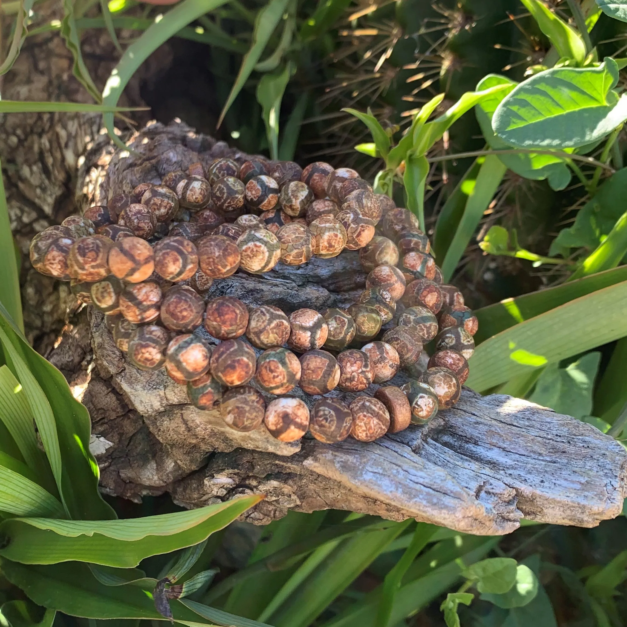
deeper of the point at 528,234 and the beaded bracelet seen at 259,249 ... the point at 528,234
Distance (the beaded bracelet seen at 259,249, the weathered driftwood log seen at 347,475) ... 0.046 metres
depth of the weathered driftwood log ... 0.151 metres
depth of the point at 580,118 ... 0.169 metres
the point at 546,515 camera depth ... 0.155 metres
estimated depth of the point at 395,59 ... 0.231 metres
